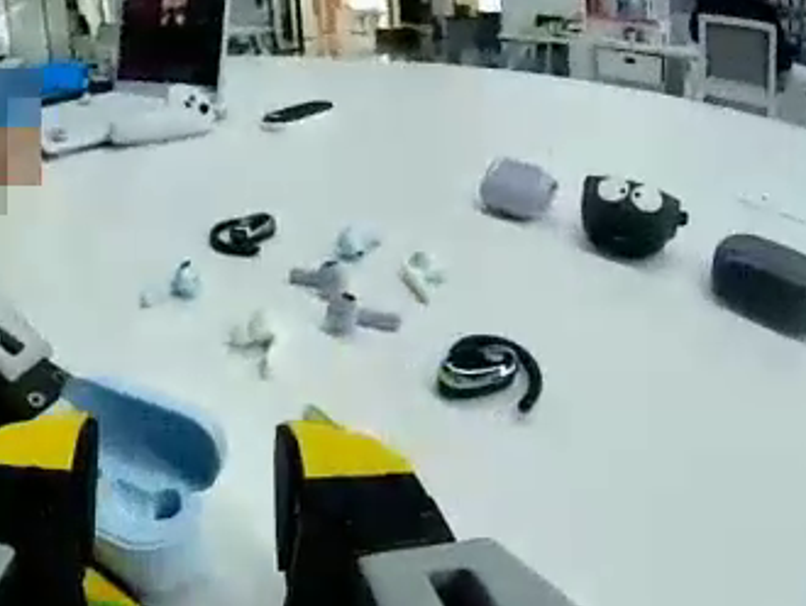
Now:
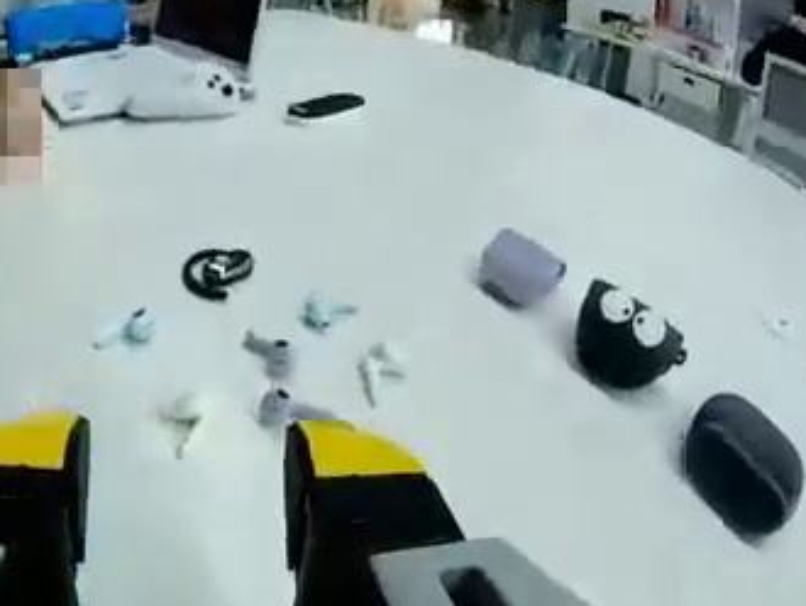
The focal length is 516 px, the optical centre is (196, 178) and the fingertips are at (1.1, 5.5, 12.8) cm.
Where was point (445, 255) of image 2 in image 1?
[446, 192]
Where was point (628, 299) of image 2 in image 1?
[622, 182]
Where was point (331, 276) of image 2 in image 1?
[352, 219]
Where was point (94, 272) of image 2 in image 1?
[118, 258]
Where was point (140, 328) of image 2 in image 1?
[186, 282]
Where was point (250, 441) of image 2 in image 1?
[326, 351]
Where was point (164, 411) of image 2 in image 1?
[236, 337]
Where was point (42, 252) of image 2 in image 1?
[62, 248]
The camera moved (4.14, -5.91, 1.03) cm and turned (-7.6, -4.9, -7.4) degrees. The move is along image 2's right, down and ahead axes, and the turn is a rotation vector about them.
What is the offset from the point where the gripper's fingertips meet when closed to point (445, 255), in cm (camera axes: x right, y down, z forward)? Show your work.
Match in image 1: (446, 192)
Lens distortion: large, but it mostly cancels out here
With the camera's turn undone = (446, 192) rotated by (7.6, 4.9, 7.4) degrees = (504, 159)
Shift in y = 159 − 255 = -96 px
Pixels from centre = 159 − 178 = -19 px
Depth = (focal length × move down − pixels from centre × move ahead) ÷ shift = (516 × (-5.91) − (-19) × 1.03) ÷ (-96) = (-3049.56 − (-19.57)) ÷ (-96) = -3029.99 ÷ (-96) = 31.6 cm
Right of the camera ≈ 16.8 cm
Down from the camera ≈ 5.2 cm
Offset = (right, down, depth) − fingertips = (16.8, 5.2, 31.6) − (1.1, 5.5, 12.8) = (15.7, -0.3, 18.8) cm
Between the fingers? no
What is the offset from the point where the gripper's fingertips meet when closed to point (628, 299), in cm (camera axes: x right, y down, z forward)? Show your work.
Match in image 1: (622, 182)
Lens distortion: too large to triangulate
Estimated depth ≈ 20.2 cm
Right of the camera ≈ 23.6 cm
Down from the camera ≈ 6.6 cm
Offset = (right, down, depth) − fingertips = (23.6, 6.6, 20.2) − (1.1, 5.5, 12.8) = (22.5, 1.1, 7.4) cm
Between the fingers? no
